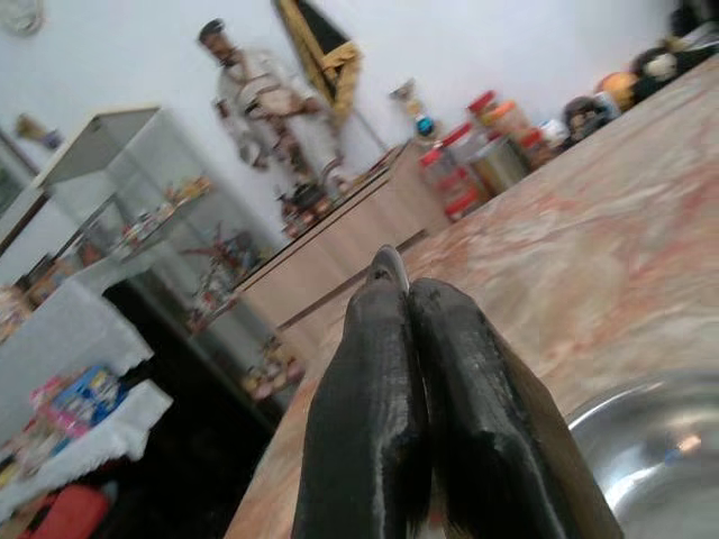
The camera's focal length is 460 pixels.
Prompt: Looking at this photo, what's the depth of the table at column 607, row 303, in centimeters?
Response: 42.0

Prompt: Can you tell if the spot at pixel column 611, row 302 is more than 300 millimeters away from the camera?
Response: Yes

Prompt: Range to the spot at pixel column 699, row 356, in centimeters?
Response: 30.7

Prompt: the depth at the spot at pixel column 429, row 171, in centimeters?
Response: 131.5

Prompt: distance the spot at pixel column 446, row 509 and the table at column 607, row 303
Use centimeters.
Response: 41.5

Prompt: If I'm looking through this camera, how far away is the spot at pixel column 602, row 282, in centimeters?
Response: 45.0

